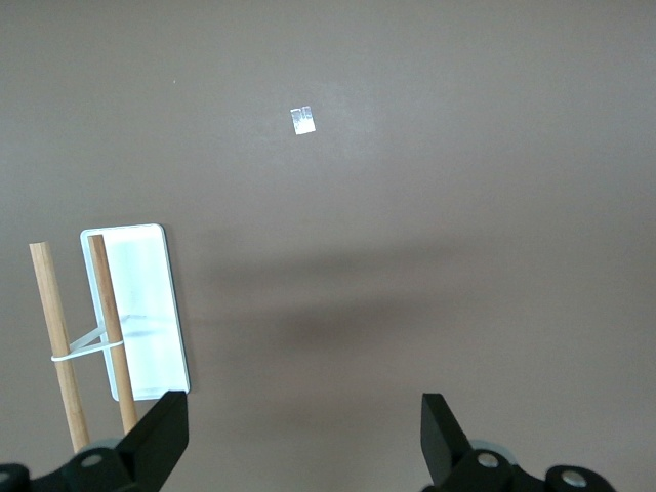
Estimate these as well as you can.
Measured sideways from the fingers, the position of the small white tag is 2.6 cm to the left.
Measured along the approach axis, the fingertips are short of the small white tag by 33.6 cm.
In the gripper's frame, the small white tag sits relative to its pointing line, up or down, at 19.5 cm up.
